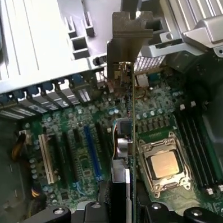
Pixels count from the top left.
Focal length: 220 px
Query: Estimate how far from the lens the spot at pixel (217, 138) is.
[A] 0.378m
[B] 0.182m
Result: A
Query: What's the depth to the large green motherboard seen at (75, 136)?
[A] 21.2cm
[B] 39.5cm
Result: B
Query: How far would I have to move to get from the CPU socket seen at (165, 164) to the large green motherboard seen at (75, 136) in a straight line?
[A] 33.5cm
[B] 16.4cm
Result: B
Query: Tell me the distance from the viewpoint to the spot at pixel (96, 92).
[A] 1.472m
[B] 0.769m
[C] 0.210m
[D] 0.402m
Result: D
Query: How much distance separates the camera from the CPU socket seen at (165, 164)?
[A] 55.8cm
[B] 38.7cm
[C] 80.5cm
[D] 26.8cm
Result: B
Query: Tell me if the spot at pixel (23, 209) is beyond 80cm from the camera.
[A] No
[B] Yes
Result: A
